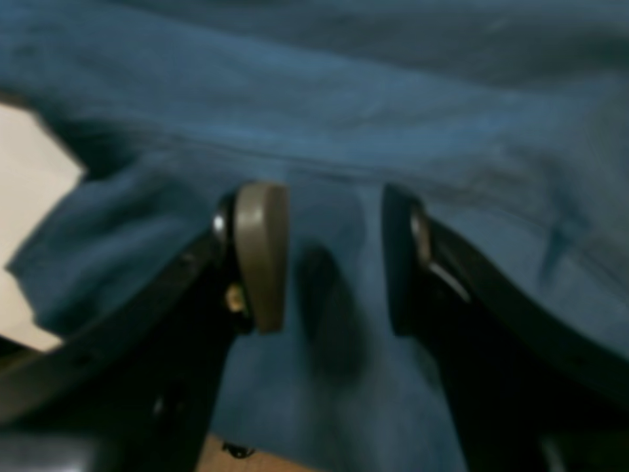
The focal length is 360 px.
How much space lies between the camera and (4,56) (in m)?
0.17

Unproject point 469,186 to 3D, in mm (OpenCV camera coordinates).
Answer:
(62, -20, 140)

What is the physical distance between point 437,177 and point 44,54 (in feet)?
0.61

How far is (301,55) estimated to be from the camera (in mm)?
172

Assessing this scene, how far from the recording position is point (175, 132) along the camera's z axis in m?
0.16

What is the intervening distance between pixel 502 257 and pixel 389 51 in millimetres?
108

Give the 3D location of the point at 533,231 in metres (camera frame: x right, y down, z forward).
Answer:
(0.087, -0.002, 0.138)

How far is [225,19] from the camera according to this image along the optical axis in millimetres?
173

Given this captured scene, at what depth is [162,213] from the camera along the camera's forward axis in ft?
0.48

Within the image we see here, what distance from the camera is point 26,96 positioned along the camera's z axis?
0.17m

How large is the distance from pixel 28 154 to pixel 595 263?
0.815 ft

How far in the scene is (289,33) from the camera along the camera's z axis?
171 mm

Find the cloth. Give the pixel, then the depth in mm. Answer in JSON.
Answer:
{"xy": [436, 98], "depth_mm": 157}

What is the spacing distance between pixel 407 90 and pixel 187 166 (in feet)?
0.34

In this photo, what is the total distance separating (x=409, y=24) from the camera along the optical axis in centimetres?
16.5
